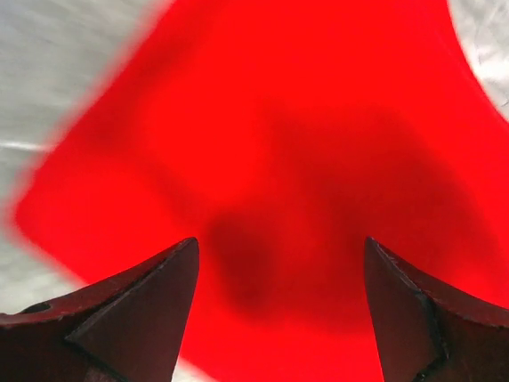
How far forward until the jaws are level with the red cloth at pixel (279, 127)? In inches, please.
1.8 in
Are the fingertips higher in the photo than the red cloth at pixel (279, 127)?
no
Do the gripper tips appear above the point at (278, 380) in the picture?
yes
